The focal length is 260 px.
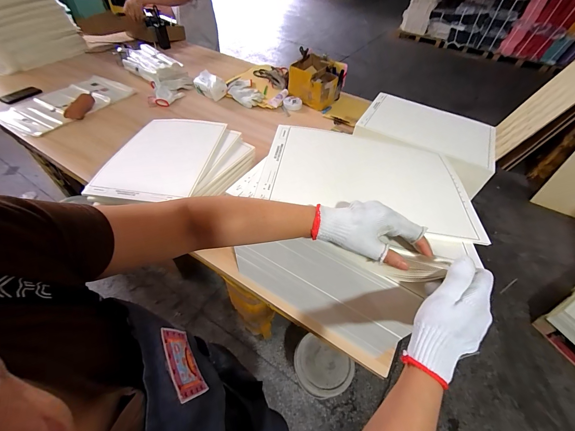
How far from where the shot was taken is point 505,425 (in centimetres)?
117.1

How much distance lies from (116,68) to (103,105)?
1.403 feet

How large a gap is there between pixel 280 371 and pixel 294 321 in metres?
0.805

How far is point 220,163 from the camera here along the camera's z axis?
0.771 meters

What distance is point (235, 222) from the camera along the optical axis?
0.365m

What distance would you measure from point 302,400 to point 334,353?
12.16 inches

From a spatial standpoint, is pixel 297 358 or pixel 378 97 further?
pixel 297 358

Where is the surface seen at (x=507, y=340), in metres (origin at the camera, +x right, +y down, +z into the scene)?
(1.222, 0.695, 1.436)

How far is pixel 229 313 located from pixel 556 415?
64.60 inches

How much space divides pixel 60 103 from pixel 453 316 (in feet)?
5.217

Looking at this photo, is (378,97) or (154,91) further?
(154,91)

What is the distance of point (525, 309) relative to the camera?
1.548 metres

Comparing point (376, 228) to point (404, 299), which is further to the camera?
point (404, 299)

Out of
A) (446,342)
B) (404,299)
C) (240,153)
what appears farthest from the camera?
(240,153)

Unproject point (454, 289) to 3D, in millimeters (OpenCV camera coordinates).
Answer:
(194, 85, 299)

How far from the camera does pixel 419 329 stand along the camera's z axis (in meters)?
0.298

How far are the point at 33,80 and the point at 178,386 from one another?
1.818m

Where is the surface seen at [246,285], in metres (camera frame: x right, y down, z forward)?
(-0.106, 0.184, 0.676)

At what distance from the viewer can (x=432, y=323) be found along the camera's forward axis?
11.48 inches

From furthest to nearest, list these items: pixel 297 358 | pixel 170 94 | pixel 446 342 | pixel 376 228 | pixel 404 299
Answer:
1. pixel 170 94
2. pixel 297 358
3. pixel 404 299
4. pixel 376 228
5. pixel 446 342

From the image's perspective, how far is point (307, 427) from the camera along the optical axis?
1136 mm

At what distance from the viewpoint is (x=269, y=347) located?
133.2cm

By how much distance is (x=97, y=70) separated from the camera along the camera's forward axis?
4.627 feet
